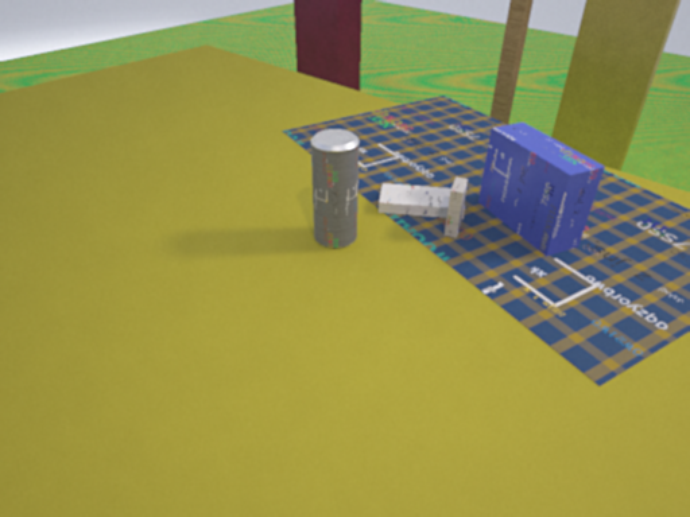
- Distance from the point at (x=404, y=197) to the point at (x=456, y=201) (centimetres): 9.4 cm
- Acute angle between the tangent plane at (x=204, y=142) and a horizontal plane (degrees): 0 degrees
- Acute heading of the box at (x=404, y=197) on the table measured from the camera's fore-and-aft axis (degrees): 82 degrees
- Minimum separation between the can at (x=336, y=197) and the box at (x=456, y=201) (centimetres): 10.9 cm
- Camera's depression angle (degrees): 37 degrees
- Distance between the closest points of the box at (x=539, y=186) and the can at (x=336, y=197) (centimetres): 18.7 cm
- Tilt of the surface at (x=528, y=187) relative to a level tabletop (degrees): 90 degrees
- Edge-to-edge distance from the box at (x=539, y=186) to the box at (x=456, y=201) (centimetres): 5.2 cm
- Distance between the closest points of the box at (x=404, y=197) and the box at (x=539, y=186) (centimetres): 2.2 cm
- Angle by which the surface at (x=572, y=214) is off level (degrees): 90 degrees
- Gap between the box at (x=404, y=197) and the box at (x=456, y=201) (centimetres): 0.7 cm
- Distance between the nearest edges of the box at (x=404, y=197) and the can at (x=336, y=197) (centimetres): 5.5 cm
